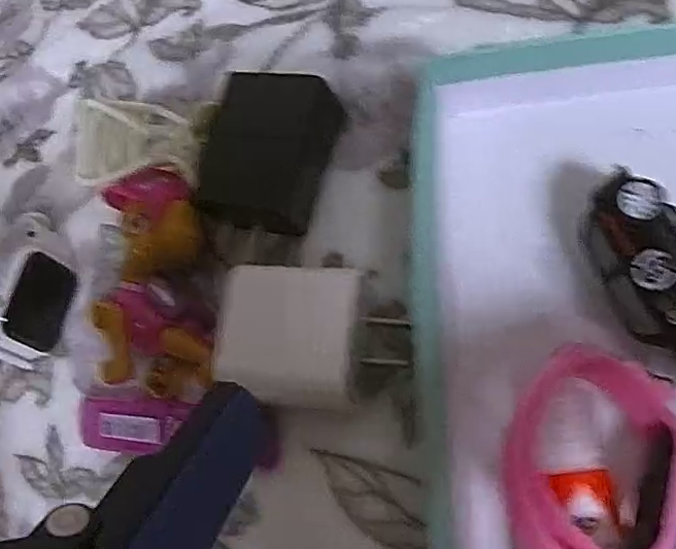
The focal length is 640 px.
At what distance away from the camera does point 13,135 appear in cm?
31.0

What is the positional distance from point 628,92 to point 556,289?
0.076 m

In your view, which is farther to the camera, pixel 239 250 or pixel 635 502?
pixel 239 250

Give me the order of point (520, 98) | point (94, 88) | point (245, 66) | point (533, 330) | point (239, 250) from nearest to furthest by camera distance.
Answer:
point (533, 330) < point (520, 98) < point (239, 250) < point (245, 66) < point (94, 88)

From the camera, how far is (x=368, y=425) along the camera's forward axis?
0.194m

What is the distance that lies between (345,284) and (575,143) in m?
0.090

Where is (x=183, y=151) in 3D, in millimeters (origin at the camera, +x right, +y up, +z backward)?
(-56, 42, -219)

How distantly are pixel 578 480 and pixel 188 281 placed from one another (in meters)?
0.144

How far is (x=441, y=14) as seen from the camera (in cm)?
23.2

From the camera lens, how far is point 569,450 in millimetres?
163

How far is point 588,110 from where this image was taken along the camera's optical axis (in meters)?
0.199

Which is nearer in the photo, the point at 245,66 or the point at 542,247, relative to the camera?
the point at 542,247

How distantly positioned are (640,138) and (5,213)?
28.8 centimetres

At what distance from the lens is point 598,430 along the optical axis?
166 millimetres

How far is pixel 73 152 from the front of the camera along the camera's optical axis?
0.933 feet

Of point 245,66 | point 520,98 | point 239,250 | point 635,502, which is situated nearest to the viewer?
point 635,502

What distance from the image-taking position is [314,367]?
0.178 metres

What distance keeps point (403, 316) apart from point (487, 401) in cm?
3.9

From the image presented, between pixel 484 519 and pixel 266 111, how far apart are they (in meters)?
0.148

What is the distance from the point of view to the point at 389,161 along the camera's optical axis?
223 mm

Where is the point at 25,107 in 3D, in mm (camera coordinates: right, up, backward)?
(-178, 84, -313)

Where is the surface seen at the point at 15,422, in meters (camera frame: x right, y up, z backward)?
(-0.141, -0.065, -0.244)
